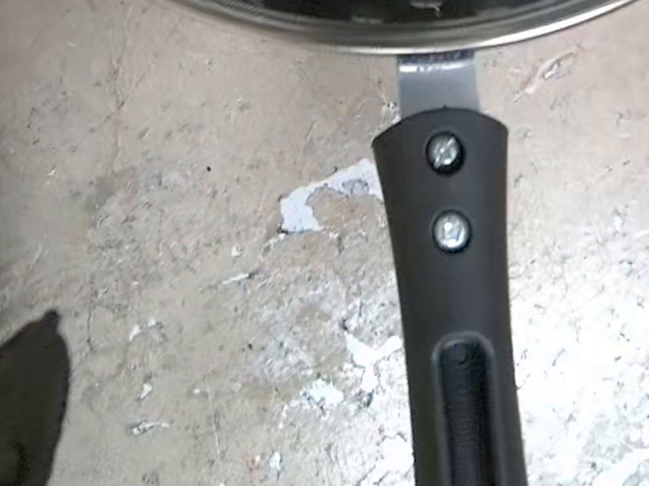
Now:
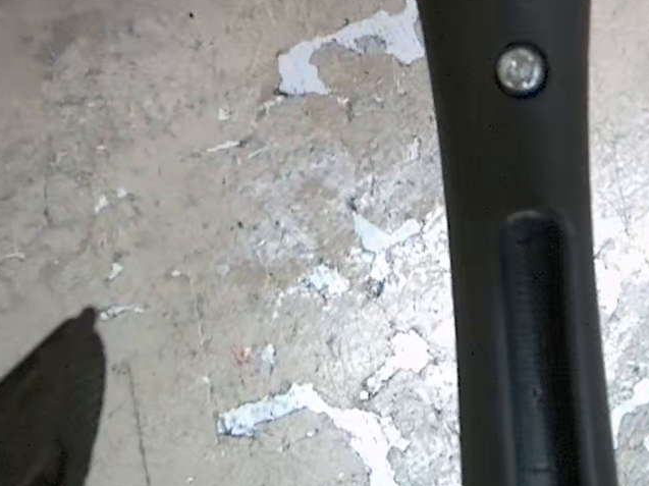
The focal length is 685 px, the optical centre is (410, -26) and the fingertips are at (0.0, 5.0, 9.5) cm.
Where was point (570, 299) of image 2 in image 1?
[493, 411]
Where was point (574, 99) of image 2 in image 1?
[493, 253]
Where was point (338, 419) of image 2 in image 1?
out of view
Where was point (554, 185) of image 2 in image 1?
[481, 321]
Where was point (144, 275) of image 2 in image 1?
[169, 394]
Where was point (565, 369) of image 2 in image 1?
[492, 465]
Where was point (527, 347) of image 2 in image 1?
[463, 449]
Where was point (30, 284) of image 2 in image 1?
[74, 405]
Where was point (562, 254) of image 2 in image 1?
[487, 375]
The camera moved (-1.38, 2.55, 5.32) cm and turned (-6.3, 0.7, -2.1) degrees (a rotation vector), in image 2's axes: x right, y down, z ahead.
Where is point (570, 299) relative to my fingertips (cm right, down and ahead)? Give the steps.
In image 1: (493, 411)
Lens distortion: small
Corrected for the turn = (493, 411) rotated by (6.3, -0.7, 2.1) degrees = (466, 314)
Disparity in x = 466 - 570 = -104 px
Pixels from centre = 466 - 410 = 56 px
Depth = (focal length * move right - pixels from centre * move ahead) / disparity = (685 * (-1.38) - 56 * 5.32) / (-104) = (-945.3 - 297.92) / (-104) = -1243.22 / (-104) = 12.0 cm
Right of the camera ~ 2.8 cm
Down from the camera ~ 5.3 cm
From the fingertips = (right, down, depth) - fingertips = (2.8, 5.3, 12.0) - (0.0, 5.0, 9.5) = (2.8, 0.3, 2.5) cm
Between the fingers? no
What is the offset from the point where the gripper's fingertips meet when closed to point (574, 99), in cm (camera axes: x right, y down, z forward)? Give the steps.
In image 1: (493, 253)
Lens distortion: small
Corrected for the turn = (493, 253) rotated by (6.3, -0.7, 2.1) degrees = (473, 171)
Disparity in x = 473 - 574 = -101 px
Pixels from centre = 473 - 410 = 63 px
Depth = (focal length * move right - pixels from centre * move ahead) / disparity = (685 * (-1.38) - 63 * 5.32) / (-101) = (-945.3 - 335.16) / (-101) = -1280.46 / (-101) = 12.7 cm
Right of the camera = (x - centre x) * depth / focal length = (574 - 410) * 12.7 / 685 = 3.0 cm
Down from the camera = (y - centre y) * depth / focal length = (99 - (-26)) * 12.7 / 685 = 2.3 cm
From the fingertips = (right, down, depth) - fingertips = (3.0, 2.3, 12.7) - (0.0, 5.0, 9.5) = (3.0, -2.7, 3.2) cm
Between the fingers? no
